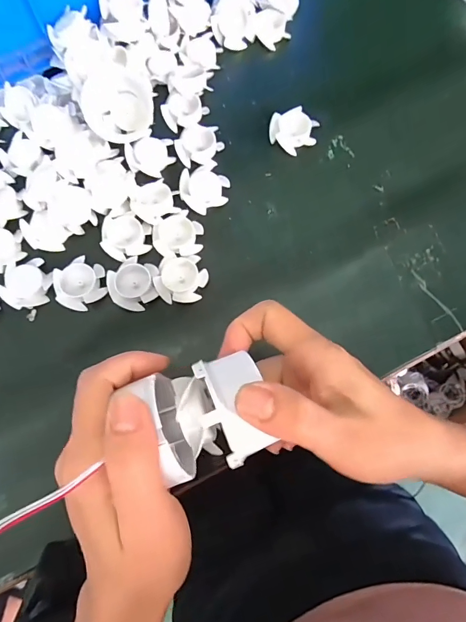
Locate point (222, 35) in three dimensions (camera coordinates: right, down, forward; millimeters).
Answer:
(-10, -262, 358)

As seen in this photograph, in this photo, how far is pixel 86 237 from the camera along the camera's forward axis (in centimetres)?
31.5

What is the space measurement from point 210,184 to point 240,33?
0.548 feet

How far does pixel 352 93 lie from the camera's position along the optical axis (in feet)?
1.198

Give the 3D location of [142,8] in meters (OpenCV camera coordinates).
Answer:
(-0.080, -0.267, 0.333)

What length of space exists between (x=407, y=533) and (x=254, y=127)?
435 mm

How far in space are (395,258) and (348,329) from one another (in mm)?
71

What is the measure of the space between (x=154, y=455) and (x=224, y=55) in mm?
370

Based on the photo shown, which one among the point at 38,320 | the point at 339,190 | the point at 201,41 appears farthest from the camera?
the point at 201,41

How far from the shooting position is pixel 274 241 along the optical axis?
0.311 m

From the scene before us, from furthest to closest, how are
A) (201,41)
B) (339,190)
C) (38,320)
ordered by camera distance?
(201,41) > (339,190) > (38,320)

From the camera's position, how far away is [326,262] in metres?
0.305

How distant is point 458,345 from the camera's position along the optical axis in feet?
2.872

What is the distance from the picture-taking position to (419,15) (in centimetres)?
38.9

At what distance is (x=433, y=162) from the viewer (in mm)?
327

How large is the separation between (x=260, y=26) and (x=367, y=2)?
125mm

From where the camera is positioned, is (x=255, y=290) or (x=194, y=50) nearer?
(x=255, y=290)

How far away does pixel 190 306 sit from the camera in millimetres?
296

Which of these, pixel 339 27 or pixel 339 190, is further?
pixel 339 27

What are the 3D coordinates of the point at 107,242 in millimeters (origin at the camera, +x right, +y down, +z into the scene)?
(-100, -55, 302)

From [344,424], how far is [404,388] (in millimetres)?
738

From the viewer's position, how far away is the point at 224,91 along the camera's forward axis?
35.5 centimetres
